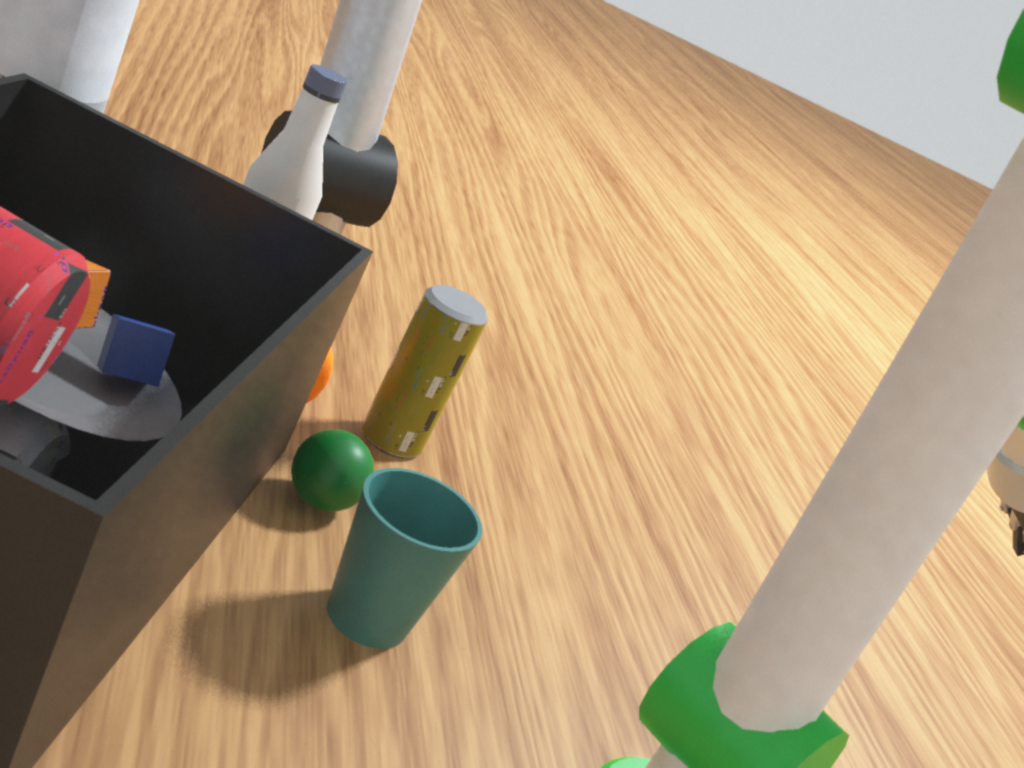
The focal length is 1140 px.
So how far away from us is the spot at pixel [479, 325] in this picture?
856 millimetres

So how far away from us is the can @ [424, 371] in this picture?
863 millimetres

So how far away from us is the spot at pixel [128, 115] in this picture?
1274 millimetres

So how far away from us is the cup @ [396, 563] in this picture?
657 millimetres

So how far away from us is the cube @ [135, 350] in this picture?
666 millimetres

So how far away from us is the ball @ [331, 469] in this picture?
762 millimetres

